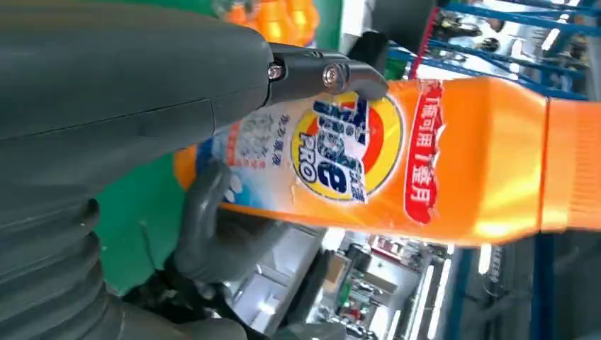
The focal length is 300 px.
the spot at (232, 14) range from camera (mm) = 411
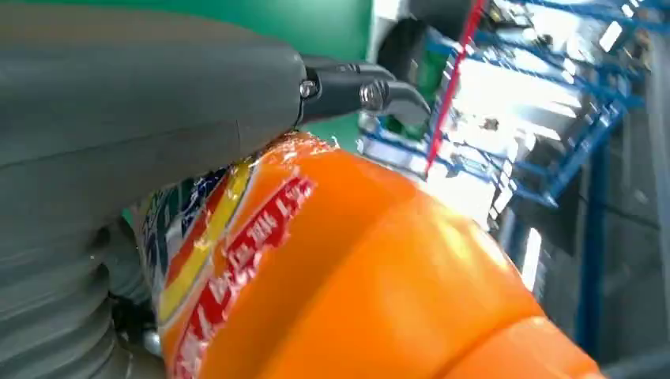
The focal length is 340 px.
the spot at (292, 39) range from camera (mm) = 565
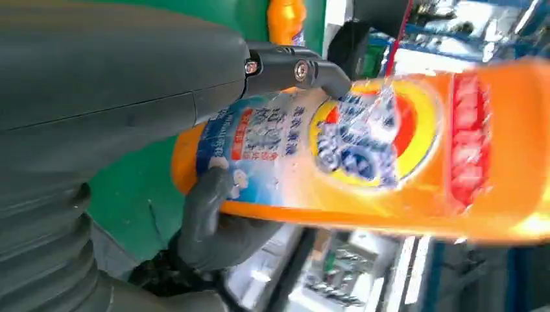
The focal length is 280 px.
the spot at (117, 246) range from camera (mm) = 370
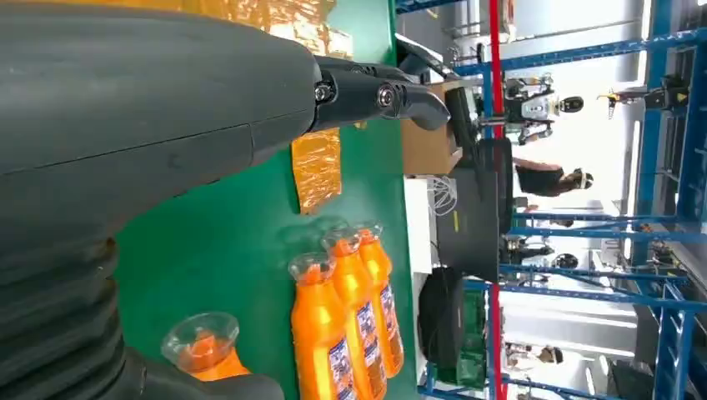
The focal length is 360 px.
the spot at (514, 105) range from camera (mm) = 3341
